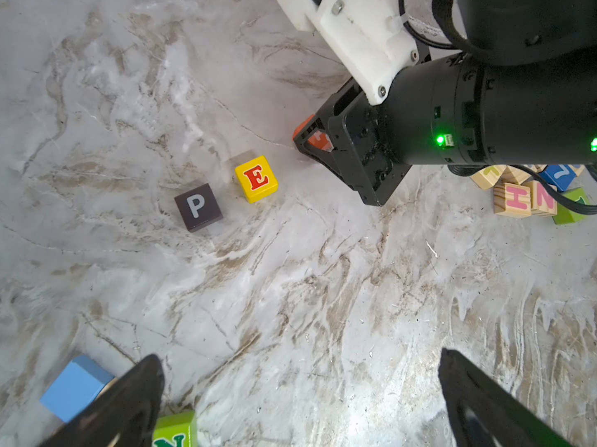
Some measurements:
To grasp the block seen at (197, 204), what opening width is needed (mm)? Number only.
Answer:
30
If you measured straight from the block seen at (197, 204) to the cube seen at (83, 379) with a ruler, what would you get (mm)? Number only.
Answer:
138
